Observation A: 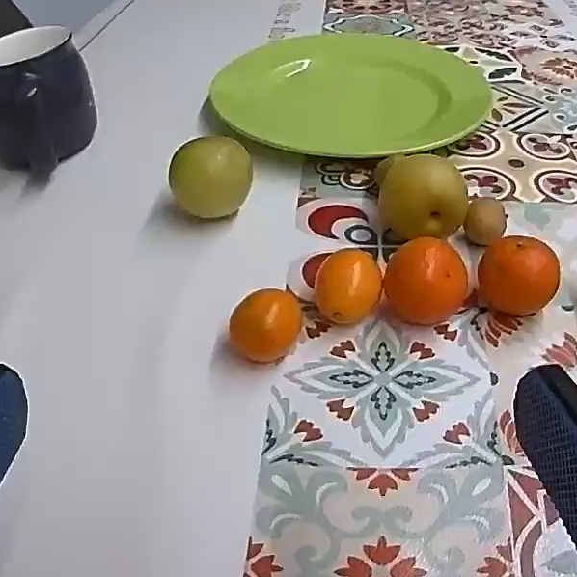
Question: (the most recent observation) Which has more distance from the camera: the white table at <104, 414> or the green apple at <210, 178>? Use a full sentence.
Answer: Of the two, the green apple at <210, 178> and the white table at <104, 414>, the farther is the green apple.

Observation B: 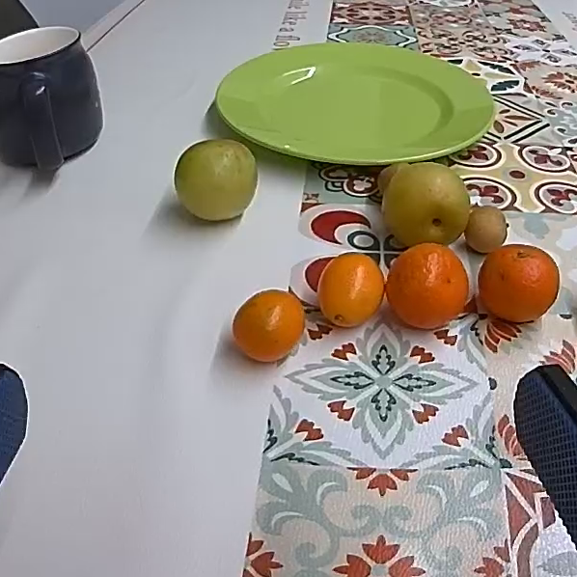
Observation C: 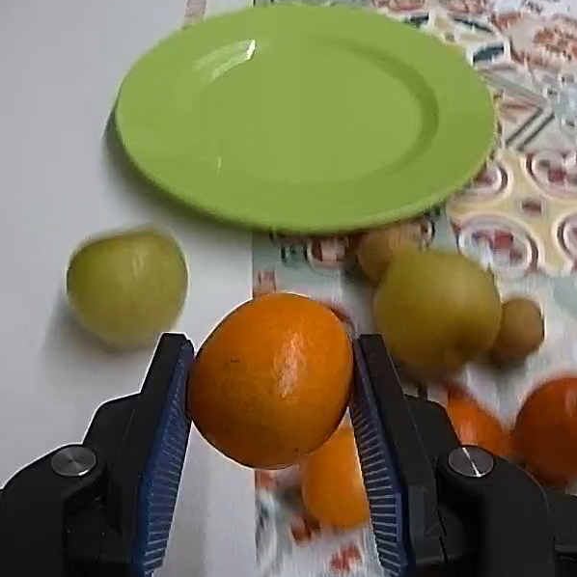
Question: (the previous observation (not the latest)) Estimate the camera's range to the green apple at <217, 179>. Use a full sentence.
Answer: The range from the camera to the green apple at <217, 179> is 33.4 cm.

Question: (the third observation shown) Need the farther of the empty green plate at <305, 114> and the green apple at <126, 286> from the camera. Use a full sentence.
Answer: Between the green apple at <126, 286> and the empty green plate at <305, 114>, the one that lies farther from the camera is the empty green plate.

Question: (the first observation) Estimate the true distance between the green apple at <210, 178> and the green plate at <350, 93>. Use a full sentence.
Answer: The vector from the green apple at <210, 178> to the green plate at <350, 93> has a length of 19.1 cm.

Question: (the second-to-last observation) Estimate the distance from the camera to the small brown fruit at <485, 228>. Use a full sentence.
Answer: The estimated depth of the small brown fruit at <485, 228> from the camera is 31.3 cm.

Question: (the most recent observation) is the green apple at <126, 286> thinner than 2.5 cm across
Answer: no

